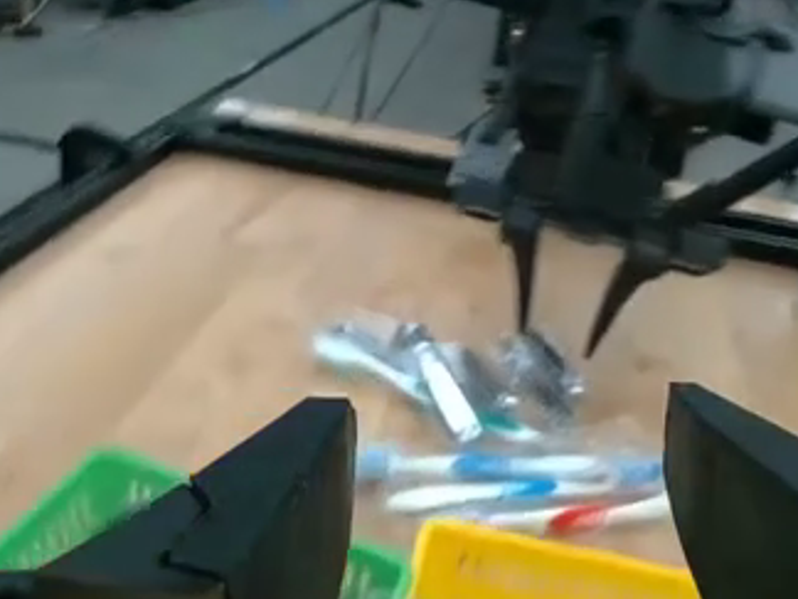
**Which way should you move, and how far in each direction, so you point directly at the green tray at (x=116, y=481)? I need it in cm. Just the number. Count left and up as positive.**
(+15.1, -15.2)

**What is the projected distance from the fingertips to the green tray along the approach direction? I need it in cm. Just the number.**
20.2

